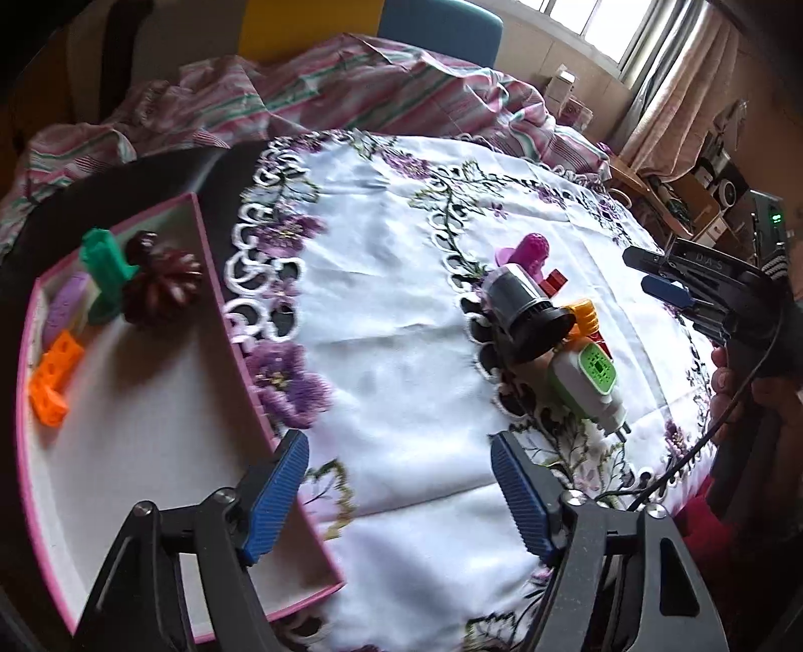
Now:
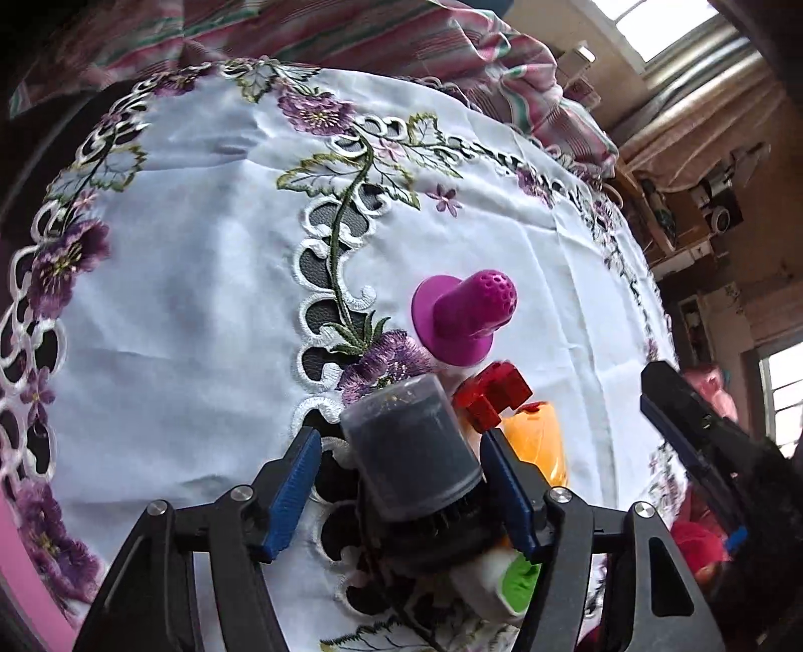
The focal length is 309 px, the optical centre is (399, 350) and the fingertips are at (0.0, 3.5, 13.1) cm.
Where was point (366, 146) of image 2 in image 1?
[445, 184]
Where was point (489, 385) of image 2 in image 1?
[548, 279]
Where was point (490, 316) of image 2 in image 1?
[538, 253]
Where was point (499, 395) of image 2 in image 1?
[555, 283]
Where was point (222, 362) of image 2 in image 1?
[412, 279]
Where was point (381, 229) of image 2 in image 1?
[470, 226]
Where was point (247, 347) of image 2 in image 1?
[422, 273]
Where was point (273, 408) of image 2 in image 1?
[443, 296]
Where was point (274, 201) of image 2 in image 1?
[411, 212]
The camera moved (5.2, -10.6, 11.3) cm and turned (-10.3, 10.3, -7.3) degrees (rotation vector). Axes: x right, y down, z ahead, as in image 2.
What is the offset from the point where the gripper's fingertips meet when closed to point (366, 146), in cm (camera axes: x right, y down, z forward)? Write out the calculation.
Same point in image 1: (445, 184)
Lens distortion: too large to triangulate
Depth ≈ 18.7 cm
Right of the camera ≈ -2.3 cm
Down from the camera ≈ -14.8 cm
Offset = (right, down, depth) - fingertips = (-2.3, -14.8, 18.7) - (0.0, 3.5, 13.1) = (-2.3, -18.3, 5.6) cm
Between the fingers? no
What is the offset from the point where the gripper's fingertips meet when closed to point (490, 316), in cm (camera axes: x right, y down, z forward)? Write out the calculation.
Same point in image 1: (538, 253)
Lens distortion: too large to triangulate
Depth ≈ 14.6 cm
Right of the camera = (x - centre x) · depth / focal length = (490 - 399) · 14.6 / 309 = 4.3 cm
Down from the camera = (y - centre y) · depth / focal length = (316 - 350) · 14.6 / 309 = -1.6 cm
Offset = (right, down, depth) - fingertips = (4.3, -1.6, 14.6) - (0.0, 3.5, 13.1) = (4.3, -5.1, 1.5) cm
Between the fingers? no
